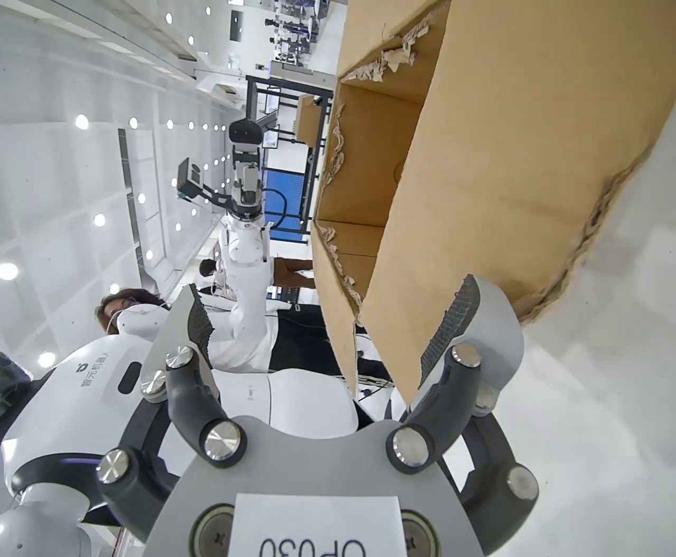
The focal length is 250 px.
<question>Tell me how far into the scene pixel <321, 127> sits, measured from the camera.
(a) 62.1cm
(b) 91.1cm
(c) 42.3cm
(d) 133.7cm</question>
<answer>d</answer>
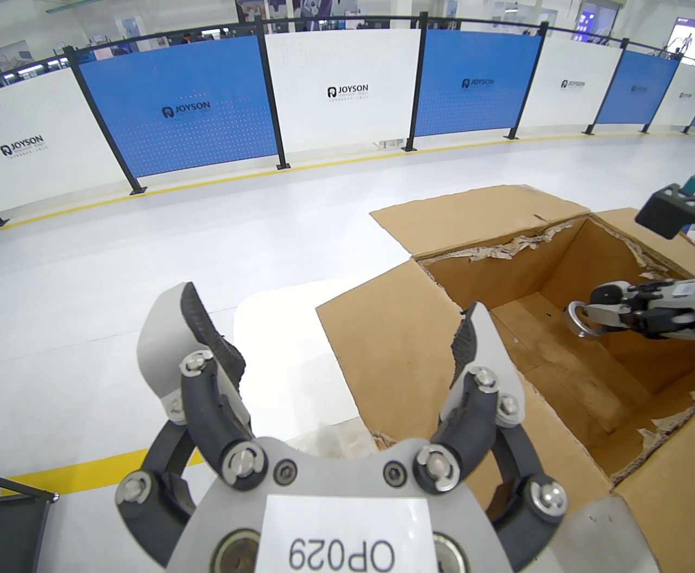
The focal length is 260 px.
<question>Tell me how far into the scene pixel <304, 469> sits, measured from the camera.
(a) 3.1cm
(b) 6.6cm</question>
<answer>b</answer>
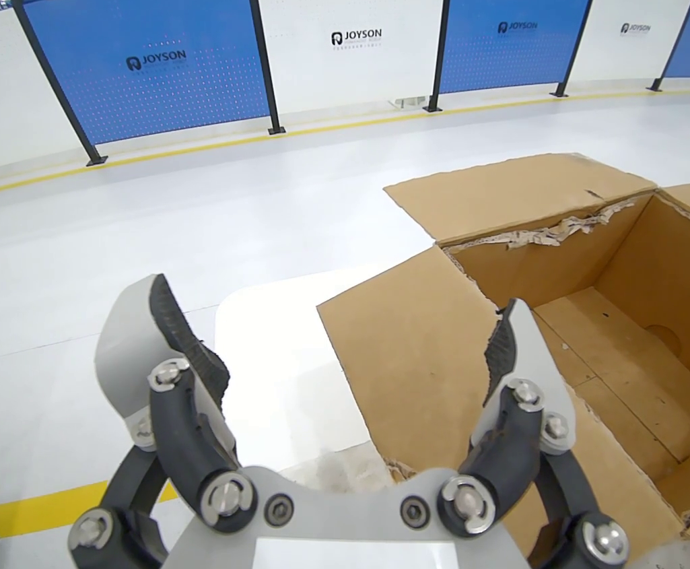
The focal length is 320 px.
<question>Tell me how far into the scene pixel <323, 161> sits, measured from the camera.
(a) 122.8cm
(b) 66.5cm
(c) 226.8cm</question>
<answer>c</answer>
